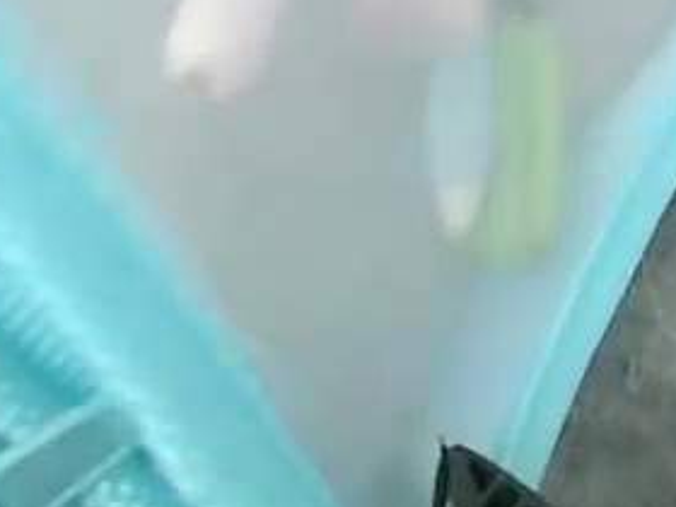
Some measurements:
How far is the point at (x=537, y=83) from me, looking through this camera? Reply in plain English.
Estimated at 21.4cm.
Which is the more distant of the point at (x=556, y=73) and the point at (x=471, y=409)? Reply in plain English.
The point at (x=556, y=73) is the farther one.
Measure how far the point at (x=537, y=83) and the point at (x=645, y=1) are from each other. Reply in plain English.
~3.2cm
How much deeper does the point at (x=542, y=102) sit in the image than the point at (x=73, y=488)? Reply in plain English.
The gap is 11.5cm.
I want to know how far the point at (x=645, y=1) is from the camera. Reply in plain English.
Around 22.4cm.
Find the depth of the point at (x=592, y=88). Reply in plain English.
Close to 21.6cm.
